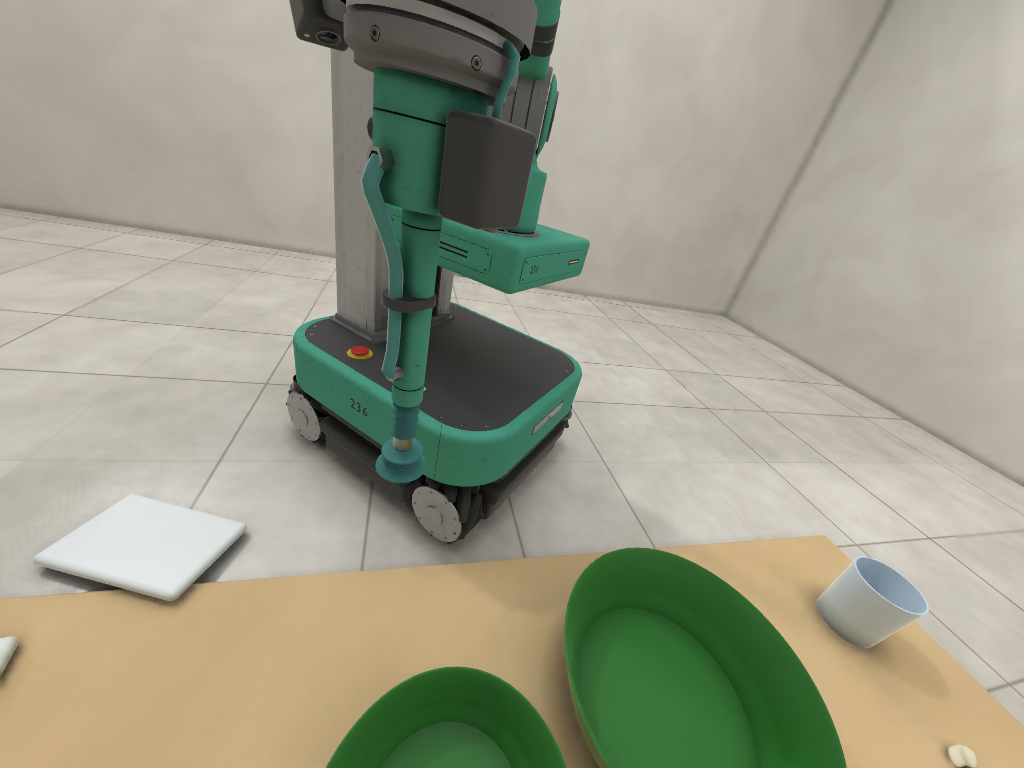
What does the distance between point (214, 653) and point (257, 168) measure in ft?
6.781

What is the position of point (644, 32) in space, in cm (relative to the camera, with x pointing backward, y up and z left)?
(-182.4, 172.2, -64.9)

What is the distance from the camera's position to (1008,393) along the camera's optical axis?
150.7 cm

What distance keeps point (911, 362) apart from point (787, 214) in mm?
1196

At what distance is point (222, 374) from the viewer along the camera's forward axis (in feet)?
3.301

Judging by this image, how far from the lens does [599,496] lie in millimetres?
915

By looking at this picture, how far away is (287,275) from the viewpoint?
66.97 inches

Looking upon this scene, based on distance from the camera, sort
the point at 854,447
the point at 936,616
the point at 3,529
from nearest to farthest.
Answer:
the point at 3,529
the point at 936,616
the point at 854,447

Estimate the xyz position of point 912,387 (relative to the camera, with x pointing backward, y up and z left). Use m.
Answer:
(-1.789, -0.017, -1.924)

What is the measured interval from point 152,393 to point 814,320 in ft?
9.905

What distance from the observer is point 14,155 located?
1.585m

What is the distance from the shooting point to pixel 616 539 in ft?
2.667

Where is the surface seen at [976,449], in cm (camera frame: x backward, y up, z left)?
(-158.0, -27.8, -197.0)

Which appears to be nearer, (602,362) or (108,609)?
(108,609)

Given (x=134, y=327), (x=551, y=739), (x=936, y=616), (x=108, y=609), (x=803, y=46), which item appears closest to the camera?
(x=551, y=739)

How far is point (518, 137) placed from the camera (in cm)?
13.6

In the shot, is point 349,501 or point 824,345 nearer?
point 349,501

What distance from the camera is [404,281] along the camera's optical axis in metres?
0.178

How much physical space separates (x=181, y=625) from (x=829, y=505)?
1.492 m

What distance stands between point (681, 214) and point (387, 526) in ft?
8.194

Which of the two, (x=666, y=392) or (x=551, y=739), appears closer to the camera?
(x=551, y=739)

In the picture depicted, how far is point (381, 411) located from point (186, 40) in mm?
2011

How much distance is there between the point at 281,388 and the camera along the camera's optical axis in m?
1.009
